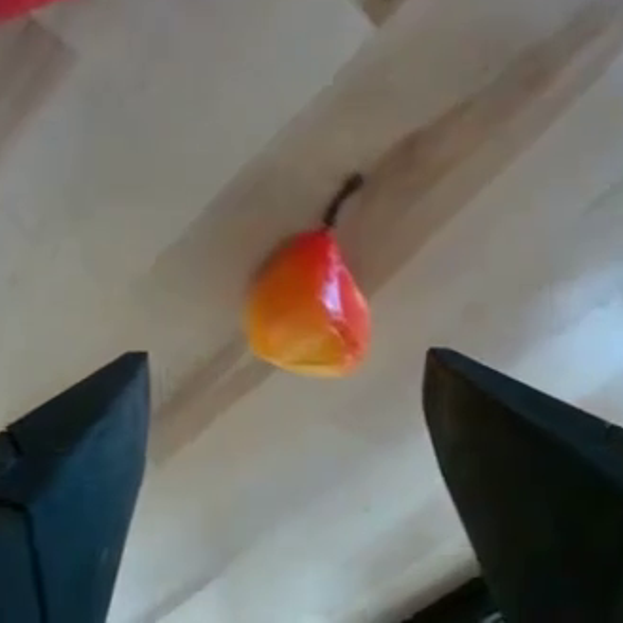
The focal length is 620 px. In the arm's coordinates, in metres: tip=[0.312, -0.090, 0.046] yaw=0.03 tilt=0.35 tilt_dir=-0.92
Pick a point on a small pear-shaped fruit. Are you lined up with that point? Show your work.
Small pear-shaped fruit: pixel (307, 305)
Going straight down, the gripper lands at: (236, 218)
Error right in the picture ≈ 0.014 m
Error up in the picture ≈ -0.013 m
Picture right, in the arm's axes = (cos(yaw), sin(yaw)) = (cos(0.03), sin(0.03)) = (1.000, 0.030)
Picture up, in the arm's axes = (-sin(yaw), cos(yaw)) = (-0.030, 1.000)
Move = error right · picture right + error up · picture up = 0.014 · (1.000, 0.030) + (-0.013) · (-0.030, 1.000) = (0.014, -0.013) m
New position = tip + move = (0.312, -0.090) + (0.014, -0.013) = (0.326, -0.103) m
Distance to move = √(0.014² + (-0.013)²) = 0.019 m
Lined up (within 0.02 m)? 0.019 < 0.02, so yes
